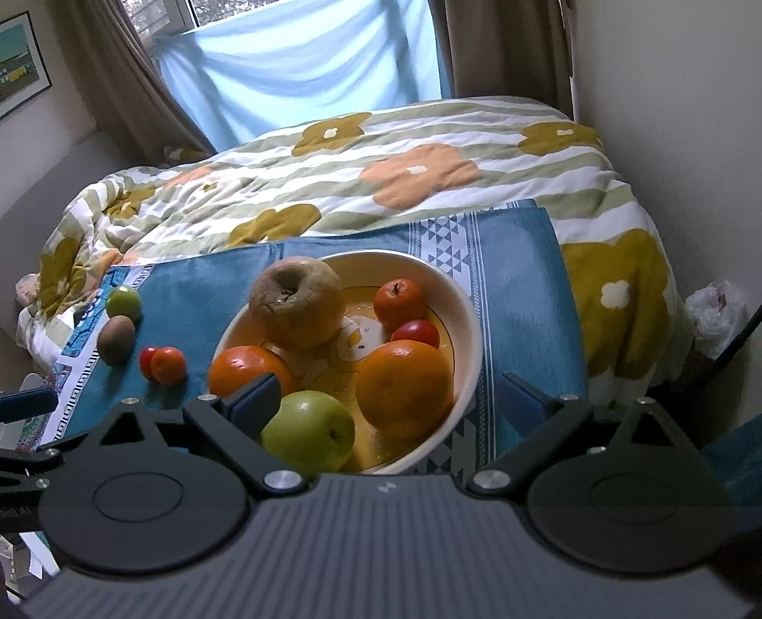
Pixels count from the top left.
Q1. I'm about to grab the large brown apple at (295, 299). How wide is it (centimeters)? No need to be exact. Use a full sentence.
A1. The estimated width of the large brown apple at (295, 299) is 7 centimeters.

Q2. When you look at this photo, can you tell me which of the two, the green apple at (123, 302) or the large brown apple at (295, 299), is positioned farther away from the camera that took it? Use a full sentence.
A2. Comparing how far the green apple at (123, 302) and the large brown apple at (295, 299) are from the camera, the farther is the green apple.

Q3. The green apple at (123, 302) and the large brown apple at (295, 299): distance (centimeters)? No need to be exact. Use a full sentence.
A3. In the real scene, the green apple at (123, 302) and the large brown apple at (295, 299) are separated by 29 centimeters, point to point.

